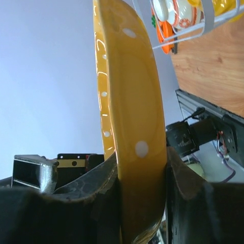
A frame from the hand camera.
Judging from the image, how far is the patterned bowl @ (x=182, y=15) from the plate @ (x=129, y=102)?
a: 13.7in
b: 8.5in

a

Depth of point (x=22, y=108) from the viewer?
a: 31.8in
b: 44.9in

a

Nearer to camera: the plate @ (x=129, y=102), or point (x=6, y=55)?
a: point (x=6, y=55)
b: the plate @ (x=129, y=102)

b

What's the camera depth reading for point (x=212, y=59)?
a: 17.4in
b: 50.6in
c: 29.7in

a

